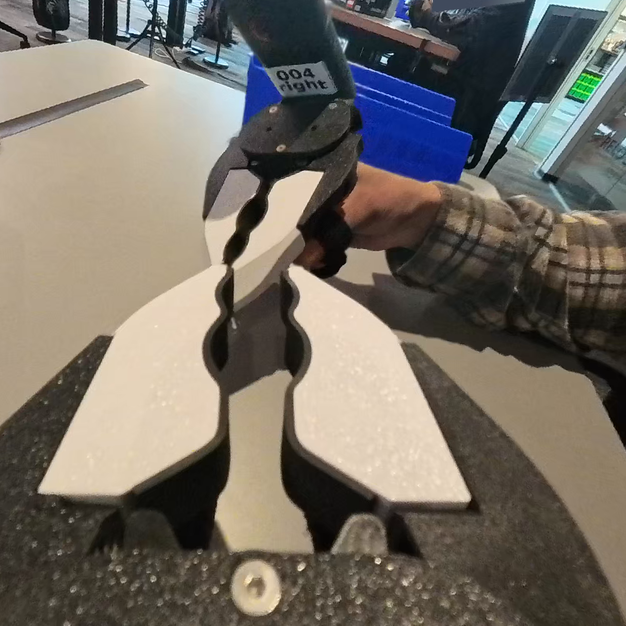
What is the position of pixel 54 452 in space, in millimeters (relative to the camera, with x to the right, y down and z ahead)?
(-43, 23, 64)

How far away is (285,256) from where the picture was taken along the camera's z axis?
21.9cm

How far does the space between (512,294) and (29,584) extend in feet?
1.317

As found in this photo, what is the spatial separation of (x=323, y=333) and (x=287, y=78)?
213 millimetres

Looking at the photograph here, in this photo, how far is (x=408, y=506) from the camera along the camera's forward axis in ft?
0.217

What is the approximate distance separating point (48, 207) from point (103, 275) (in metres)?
0.096

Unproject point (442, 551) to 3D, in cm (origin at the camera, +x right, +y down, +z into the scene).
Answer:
(1.7, 3.3, 6.1)

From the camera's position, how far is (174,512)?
0.068m

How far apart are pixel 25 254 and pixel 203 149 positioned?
10.99 inches

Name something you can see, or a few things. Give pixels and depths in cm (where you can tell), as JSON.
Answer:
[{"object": "screw", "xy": [234, 323]}, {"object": "blue bin", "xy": [398, 128], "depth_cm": 49.8}]

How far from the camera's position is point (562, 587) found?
5.9cm

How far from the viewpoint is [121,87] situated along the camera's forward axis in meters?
0.555

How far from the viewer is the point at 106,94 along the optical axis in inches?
20.60

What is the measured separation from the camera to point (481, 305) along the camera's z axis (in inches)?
15.44

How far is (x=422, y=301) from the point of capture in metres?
0.400
